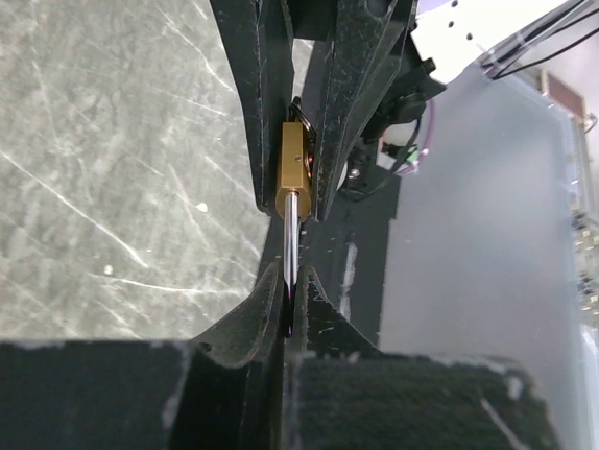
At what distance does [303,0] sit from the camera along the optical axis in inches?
6.02

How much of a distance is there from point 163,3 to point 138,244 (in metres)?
0.290

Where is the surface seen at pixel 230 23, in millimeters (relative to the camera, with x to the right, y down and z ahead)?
(-21, -60, 121)

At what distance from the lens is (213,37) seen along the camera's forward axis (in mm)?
490

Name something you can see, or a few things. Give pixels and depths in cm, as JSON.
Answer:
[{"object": "steel shackle", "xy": [290, 245], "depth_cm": 13.3}]

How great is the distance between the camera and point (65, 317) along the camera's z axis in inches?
13.40

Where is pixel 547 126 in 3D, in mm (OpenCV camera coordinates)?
(475, -188, 763)

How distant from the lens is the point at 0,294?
32.6 centimetres

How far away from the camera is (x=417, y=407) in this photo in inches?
1.23

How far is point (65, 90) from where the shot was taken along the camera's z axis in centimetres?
39.6

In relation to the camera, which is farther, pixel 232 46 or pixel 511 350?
pixel 511 350

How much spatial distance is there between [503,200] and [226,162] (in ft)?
1.453

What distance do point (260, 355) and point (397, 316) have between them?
433 millimetres

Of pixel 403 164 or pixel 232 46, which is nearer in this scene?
pixel 232 46

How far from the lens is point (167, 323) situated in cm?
37.3

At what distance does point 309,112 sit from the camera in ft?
1.710

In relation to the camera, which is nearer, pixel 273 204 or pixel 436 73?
pixel 273 204

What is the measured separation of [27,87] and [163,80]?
125mm
